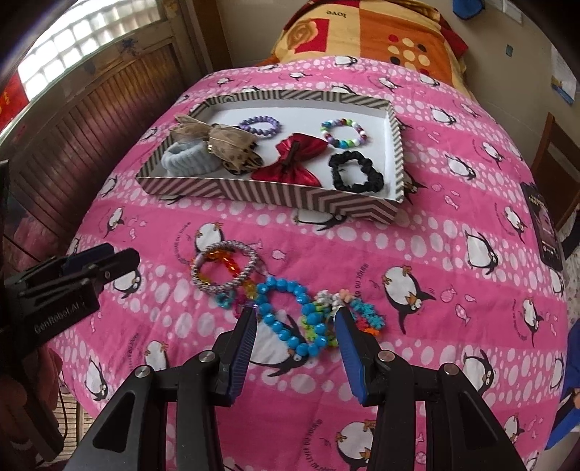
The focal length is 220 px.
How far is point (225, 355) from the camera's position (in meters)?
0.080

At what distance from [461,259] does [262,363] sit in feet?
0.714

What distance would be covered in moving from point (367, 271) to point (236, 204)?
15.5 cm

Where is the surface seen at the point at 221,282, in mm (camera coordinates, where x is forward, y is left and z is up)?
(200, 65, -24)

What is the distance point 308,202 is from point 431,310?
0.503 feet

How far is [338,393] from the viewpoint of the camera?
0.488 ft

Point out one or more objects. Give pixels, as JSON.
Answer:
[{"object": "blue bead bracelet", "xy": [290, 315]}]

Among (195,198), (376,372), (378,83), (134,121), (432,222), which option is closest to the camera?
(376,372)

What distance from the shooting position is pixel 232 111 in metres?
0.343

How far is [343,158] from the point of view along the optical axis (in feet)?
0.787

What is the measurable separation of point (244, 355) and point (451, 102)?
0.550 meters

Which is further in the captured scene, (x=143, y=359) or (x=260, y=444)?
(x=143, y=359)

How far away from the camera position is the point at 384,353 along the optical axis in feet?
0.252

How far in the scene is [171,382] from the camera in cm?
6.5

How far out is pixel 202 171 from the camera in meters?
0.258

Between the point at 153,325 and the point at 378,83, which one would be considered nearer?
the point at 153,325

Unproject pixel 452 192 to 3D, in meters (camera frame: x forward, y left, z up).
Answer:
(0.223, -0.206, 0.083)

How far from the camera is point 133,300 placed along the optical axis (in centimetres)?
20.1
